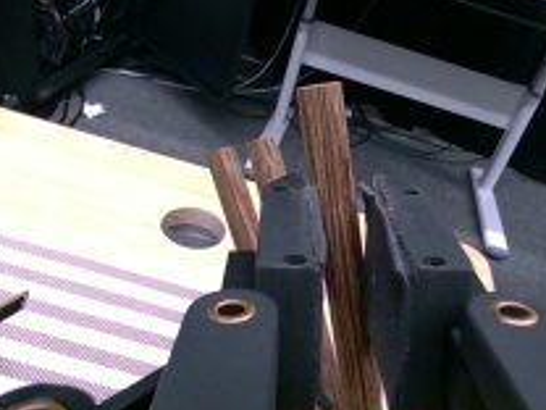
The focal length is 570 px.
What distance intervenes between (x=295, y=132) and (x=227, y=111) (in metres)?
0.242

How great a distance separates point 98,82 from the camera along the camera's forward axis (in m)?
1.899

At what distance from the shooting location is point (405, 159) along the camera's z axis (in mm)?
1999

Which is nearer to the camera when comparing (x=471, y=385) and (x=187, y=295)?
(x=471, y=385)

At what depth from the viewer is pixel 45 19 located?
5.268 ft

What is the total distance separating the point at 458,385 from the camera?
74 mm

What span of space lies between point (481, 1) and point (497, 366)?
190.5cm

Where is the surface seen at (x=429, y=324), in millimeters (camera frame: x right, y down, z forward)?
(21, 16, 77)

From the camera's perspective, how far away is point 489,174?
72.81 inches

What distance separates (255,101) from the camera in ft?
6.696

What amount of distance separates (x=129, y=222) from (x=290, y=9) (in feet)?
5.425

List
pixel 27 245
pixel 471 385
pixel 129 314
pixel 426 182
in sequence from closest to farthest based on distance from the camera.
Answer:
pixel 471 385 < pixel 129 314 < pixel 27 245 < pixel 426 182

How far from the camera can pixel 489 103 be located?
70.25 inches

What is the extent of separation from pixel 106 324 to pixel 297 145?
1.549 m

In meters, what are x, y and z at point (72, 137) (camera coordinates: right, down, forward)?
(-0.175, -0.059, 0.506)

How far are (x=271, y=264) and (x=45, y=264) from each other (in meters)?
0.340

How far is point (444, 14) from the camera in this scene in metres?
1.808

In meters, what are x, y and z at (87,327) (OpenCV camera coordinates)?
(-0.111, 0.074, 0.347)

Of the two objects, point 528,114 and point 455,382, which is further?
point 528,114

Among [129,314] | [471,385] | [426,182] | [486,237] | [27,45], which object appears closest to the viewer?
[471,385]

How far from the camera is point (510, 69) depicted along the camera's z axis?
1829 mm

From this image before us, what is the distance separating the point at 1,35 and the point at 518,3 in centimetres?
147.4

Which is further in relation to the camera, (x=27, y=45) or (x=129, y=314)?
(x=27, y=45)
